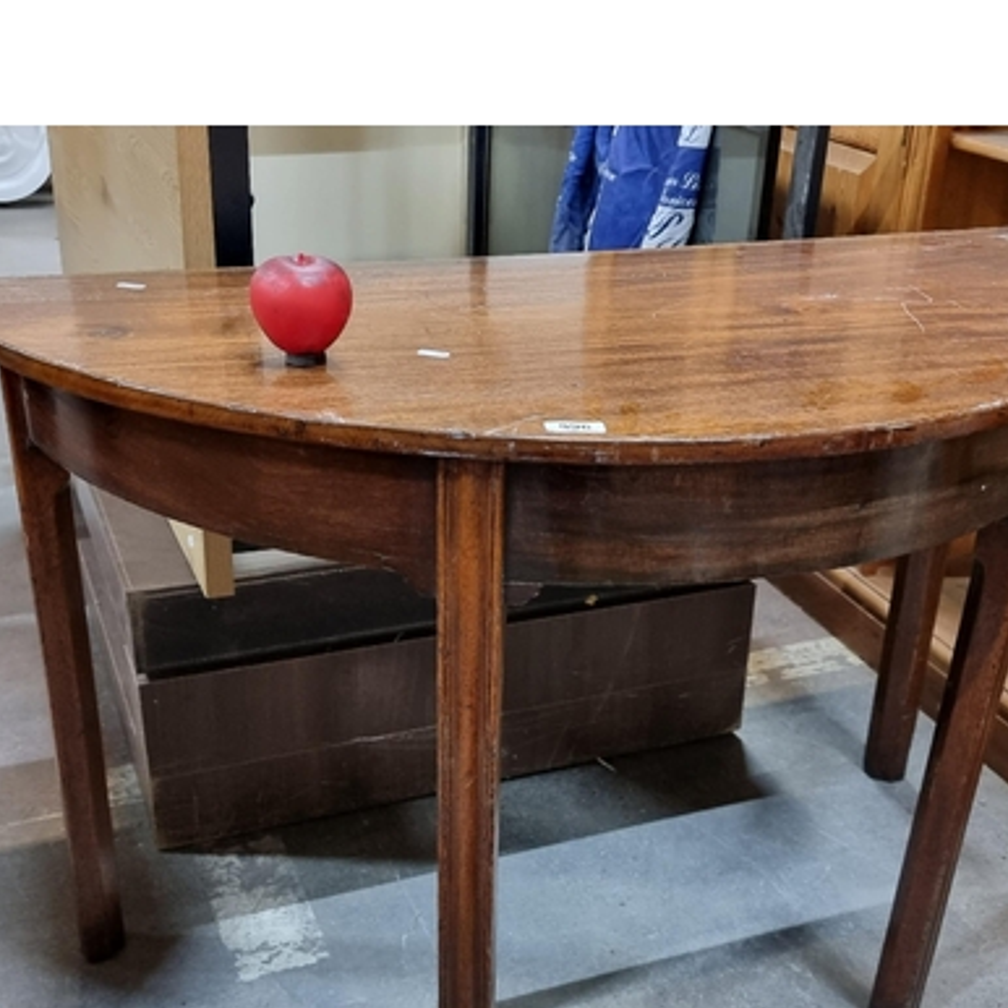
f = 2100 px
Prompt: I'm curious how wide the wooden plank at pixel <144, 236> is. Give it in m. A rough figure will do.
Response: 0.2

Prompt: how far away is the blue and white garment at pixel <630, 189> from the camera in this shot
Give it in m. A rough figure will do.
Response: 2.9

Prompt: From the camera, how far is the mahogany table top at pixel <596, 343> in m? A rough figure will do.
Response: 2.0

Prompt: How far off is the blue and white garment at pixel <630, 189> from the wooden plank at pixel <144, 236> in m? A rough figure will do.
Response: 0.8

Prompt: What does the red apple at pixel <301, 304> measure across in m? A rough figure will do.
Response: 0.1

Prompt: Which is nearer to the camera, would you say: the dark wooden crate at pixel <369, 677> or the red apple at pixel <301, 304>?
Response: red apple

